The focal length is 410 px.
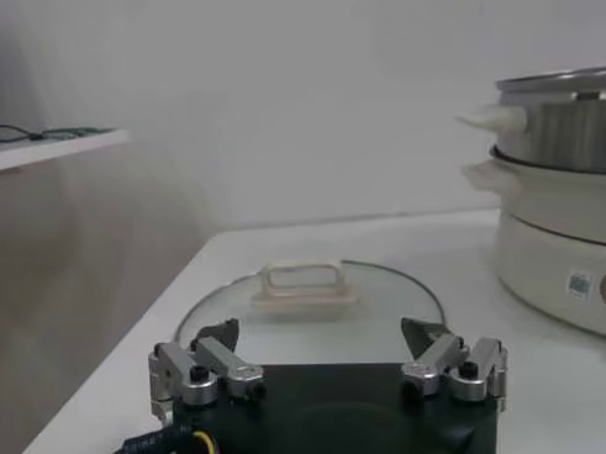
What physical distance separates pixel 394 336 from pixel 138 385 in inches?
9.63

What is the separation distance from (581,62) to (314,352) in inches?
24.51

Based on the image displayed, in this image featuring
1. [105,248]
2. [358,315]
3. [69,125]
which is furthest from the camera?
[105,248]

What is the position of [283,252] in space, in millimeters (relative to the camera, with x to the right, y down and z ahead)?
(-31, 40, 647)

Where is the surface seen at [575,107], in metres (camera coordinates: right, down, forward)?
(0.212, -0.093, 0.315)

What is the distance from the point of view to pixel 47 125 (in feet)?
2.511

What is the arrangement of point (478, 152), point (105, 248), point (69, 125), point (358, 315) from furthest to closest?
point (105, 248) → point (69, 125) → point (478, 152) → point (358, 315)

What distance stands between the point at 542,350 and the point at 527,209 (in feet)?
0.422

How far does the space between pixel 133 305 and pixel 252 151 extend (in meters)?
0.432

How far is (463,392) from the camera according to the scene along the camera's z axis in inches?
5.97

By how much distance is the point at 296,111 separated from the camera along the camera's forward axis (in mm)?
708

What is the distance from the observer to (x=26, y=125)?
77.1 centimetres

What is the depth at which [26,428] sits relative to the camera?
1.032 metres

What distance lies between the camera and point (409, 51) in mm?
658

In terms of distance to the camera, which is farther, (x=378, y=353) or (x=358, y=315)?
(x=358, y=315)

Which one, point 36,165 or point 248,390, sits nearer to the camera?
point 248,390

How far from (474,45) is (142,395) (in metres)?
0.669

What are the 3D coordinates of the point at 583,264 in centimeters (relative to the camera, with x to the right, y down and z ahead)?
(23.6, 3.2, 33.9)

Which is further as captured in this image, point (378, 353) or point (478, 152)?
point (478, 152)

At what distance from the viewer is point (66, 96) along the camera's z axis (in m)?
0.745

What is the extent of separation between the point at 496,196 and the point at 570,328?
384 mm

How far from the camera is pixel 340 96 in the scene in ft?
2.271

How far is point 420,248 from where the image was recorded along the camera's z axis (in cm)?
59.0
